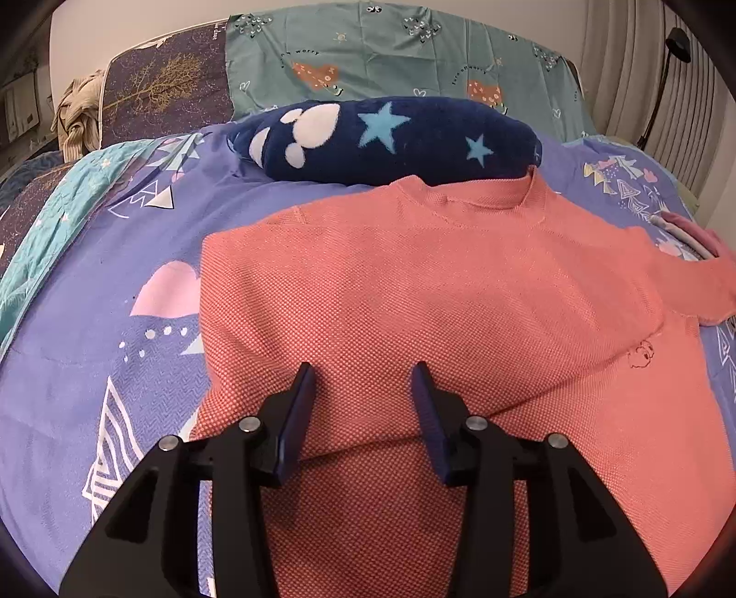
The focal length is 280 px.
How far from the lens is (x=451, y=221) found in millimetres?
196

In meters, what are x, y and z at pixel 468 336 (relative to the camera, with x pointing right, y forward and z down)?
(0.051, 0.131, 0.018)

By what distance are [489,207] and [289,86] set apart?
790mm

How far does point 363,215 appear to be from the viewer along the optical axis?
0.19 metres

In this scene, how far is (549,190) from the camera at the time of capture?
228 millimetres

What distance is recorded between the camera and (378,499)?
8.3 cm

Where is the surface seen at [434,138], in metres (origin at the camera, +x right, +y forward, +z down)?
(0.063, 0.220, -0.146)

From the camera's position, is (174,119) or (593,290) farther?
(174,119)

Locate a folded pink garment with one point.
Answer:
[689, 230]

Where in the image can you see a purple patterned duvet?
(83, 331)

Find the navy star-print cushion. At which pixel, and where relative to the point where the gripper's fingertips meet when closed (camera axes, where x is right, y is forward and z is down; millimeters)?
(390, 138), offset (25, 106, -187)

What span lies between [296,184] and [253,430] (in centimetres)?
26.4

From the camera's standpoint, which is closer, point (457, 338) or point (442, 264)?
point (457, 338)

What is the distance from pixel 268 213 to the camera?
0.22 metres

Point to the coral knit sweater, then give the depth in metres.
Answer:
[413, 295], 0.147 metres

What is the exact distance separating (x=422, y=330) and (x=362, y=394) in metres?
0.04

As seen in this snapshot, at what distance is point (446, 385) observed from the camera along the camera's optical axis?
0.366 ft

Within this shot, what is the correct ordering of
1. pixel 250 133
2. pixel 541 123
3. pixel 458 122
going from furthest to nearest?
pixel 541 123 → pixel 250 133 → pixel 458 122

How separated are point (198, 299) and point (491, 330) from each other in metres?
0.17

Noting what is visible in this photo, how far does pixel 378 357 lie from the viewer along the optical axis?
121 mm

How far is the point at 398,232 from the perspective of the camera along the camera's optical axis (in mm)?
183
